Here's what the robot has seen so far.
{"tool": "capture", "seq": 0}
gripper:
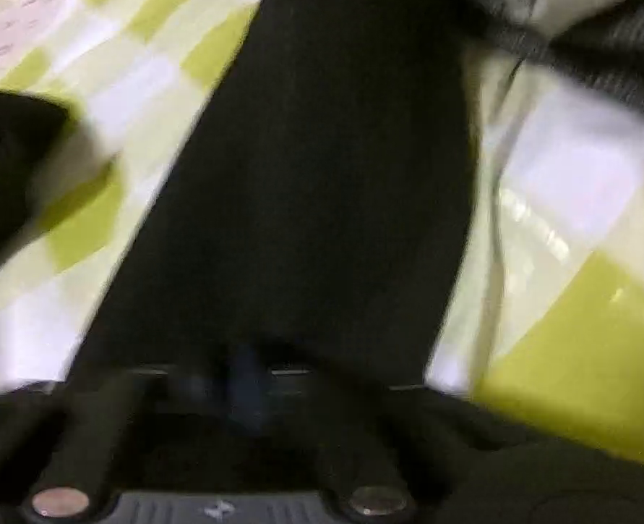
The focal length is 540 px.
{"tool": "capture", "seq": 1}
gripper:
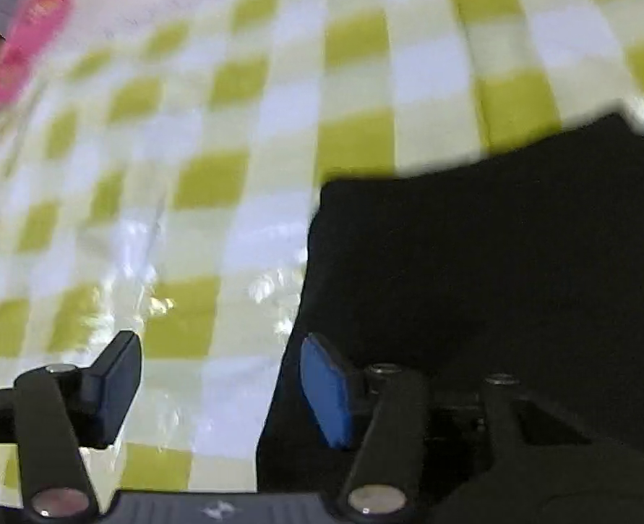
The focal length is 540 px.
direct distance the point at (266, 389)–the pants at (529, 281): 5.9 inches
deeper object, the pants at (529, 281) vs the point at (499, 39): the point at (499, 39)
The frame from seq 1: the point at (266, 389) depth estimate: 11.3 inches
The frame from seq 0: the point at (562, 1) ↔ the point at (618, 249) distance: 2.9 inches
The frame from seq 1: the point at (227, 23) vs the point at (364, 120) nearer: the point at (364, 120)
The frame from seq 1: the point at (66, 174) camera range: 19.1 inches
